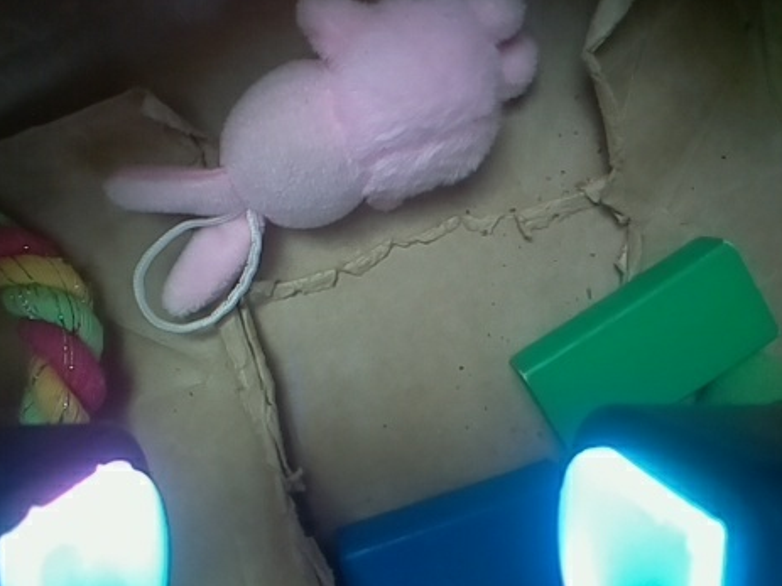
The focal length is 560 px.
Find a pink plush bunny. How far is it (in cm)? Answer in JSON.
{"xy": [370, 119], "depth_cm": 11.6}
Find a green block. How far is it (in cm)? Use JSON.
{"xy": [640, 340], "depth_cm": 13.6}
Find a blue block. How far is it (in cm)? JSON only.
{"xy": [455, 559], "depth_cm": 13.8}
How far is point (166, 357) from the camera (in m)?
0.147
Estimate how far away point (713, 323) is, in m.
0.135
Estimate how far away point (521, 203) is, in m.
0.151
